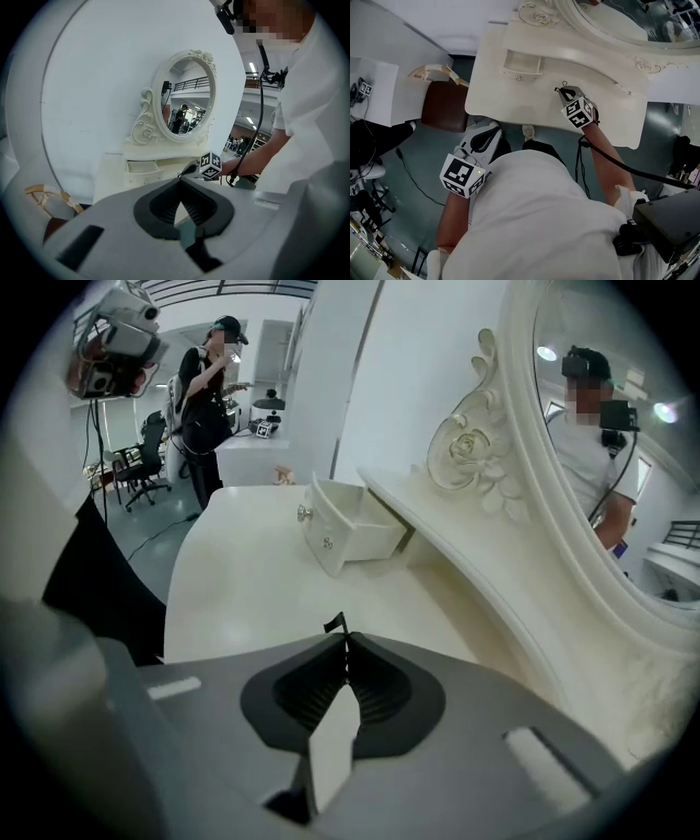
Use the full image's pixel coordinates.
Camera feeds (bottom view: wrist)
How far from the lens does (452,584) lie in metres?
0.268

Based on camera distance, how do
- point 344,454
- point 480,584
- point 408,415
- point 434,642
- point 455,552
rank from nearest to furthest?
point 480,584 → point 455,552 → point 434,642 → point 408,415 → point 344,454

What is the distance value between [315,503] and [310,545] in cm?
6.6

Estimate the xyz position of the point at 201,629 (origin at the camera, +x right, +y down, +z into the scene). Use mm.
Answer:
(-161, 80, 135)

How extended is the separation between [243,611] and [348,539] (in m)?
0.146

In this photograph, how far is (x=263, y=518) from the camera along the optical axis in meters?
0.280

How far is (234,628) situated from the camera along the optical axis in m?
0.149

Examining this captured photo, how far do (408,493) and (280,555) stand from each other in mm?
227

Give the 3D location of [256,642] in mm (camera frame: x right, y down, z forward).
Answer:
(-97, 89, 147)

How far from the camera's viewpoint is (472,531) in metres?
0.214

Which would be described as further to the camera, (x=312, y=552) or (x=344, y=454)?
(x=344, y=454)

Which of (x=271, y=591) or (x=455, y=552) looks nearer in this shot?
(x=455, y=552)

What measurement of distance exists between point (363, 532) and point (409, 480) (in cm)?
19.7

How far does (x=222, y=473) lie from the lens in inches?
27.03

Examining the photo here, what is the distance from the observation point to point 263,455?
71.5cm

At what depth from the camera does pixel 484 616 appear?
0.229m

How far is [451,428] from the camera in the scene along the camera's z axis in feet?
0.744
